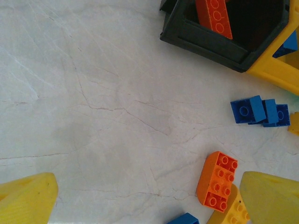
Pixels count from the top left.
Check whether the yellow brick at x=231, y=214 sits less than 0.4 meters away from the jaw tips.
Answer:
yes
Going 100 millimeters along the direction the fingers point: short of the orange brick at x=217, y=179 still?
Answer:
no
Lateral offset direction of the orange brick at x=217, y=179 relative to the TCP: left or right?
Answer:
right
